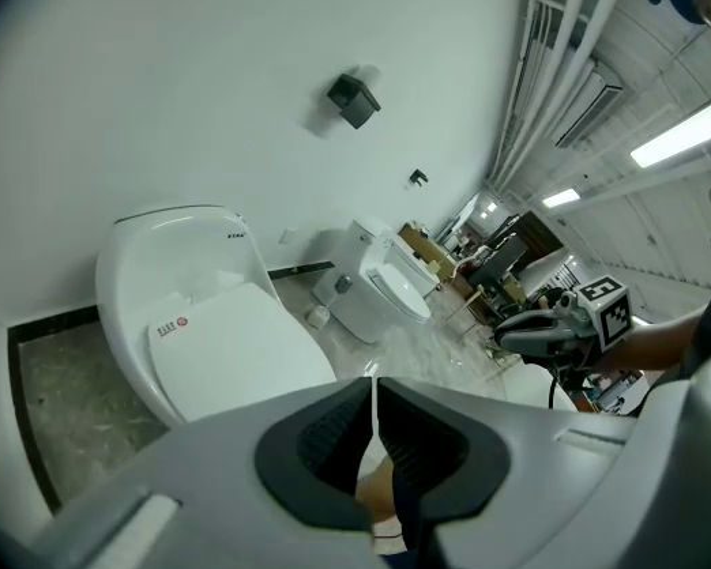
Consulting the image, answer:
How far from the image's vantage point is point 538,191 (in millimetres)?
3111

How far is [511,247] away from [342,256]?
5011 mm

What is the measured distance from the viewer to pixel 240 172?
0.62 metres

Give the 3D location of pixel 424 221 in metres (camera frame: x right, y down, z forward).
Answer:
(1.065, -0.993, 3.008)

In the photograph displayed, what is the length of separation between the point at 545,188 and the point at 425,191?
3130 mm

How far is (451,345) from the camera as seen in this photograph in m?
2.25

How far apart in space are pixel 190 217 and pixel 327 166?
0.72m

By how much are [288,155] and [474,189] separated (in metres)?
4.86

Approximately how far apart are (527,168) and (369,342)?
4342mm

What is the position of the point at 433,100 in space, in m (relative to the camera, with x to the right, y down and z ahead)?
(0.460, -1.137, 0.941)

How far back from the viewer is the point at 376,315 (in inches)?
50.74

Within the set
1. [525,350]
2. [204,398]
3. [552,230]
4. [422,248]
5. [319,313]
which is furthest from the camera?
[552,230]

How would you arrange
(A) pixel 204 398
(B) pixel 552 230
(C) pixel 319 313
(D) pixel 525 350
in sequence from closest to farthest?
(D) pixel 525 350, (A) pixel 204 398, (C) pixel 319 313, (B) pixel 552 230

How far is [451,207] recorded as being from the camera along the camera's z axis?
145.98 inches

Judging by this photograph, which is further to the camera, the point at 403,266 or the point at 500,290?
the point at 500,290

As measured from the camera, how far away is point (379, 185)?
1365mm

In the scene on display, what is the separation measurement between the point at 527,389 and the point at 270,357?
10.343 feet

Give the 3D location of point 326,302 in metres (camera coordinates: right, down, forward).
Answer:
(-0.205, 0.129, 1.434)

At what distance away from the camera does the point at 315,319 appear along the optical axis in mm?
1225

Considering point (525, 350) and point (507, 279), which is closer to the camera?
point (525, 350)

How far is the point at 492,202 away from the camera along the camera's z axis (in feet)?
15.90

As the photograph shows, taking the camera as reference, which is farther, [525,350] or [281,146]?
[281,146]

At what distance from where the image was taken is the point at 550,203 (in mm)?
2704
